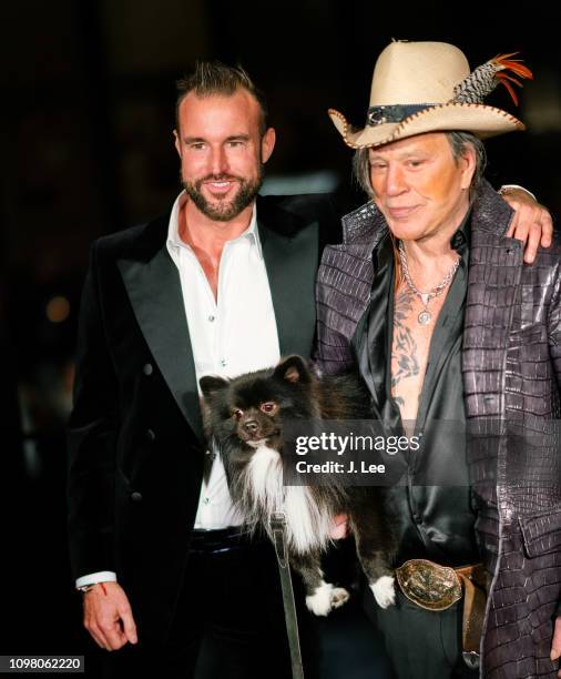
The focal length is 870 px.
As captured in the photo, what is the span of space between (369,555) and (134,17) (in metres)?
2.19

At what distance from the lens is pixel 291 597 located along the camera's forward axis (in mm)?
2641

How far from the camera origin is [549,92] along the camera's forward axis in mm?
3027

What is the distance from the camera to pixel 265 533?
269 cm

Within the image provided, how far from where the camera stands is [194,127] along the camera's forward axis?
262cm

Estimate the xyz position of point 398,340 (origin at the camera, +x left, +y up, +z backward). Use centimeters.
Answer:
(-34, 0, -252)

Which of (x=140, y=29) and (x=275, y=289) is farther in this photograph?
(x=140, y=29)

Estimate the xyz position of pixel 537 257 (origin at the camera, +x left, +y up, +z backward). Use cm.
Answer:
(-70, 22, -234)

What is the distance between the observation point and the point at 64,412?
3602 millimetres

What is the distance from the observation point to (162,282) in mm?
2730

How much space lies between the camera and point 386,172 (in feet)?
7.85

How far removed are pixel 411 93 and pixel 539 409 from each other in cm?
94

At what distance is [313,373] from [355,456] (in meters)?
0.28

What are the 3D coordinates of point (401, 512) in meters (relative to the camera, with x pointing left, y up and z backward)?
(-0.35, -0.50, -2.52)

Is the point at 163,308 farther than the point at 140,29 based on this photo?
No

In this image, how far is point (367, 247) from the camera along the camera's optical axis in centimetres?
262

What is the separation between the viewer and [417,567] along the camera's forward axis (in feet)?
8.18

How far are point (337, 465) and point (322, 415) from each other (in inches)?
6.2

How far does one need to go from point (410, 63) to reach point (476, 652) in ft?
5.53

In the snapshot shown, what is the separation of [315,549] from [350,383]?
0.53 metres
